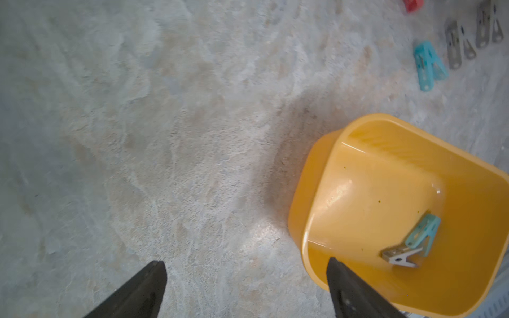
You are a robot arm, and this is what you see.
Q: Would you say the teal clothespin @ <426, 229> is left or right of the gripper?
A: Right.
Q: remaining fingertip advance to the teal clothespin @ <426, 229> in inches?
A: Approx. 4.5 inches.
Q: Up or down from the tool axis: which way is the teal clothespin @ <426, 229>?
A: Down.
